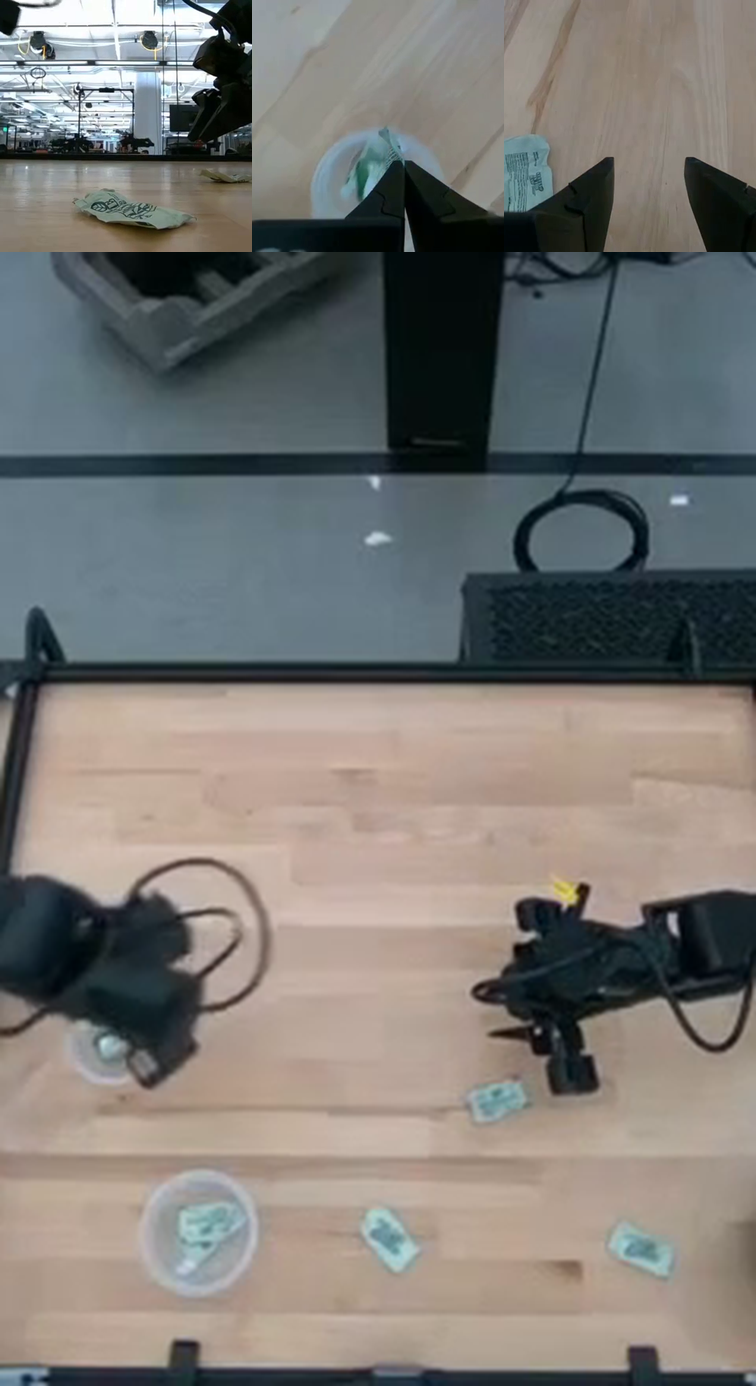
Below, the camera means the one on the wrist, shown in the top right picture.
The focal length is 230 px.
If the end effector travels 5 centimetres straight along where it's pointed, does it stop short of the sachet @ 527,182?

nope

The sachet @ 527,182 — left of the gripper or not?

yep

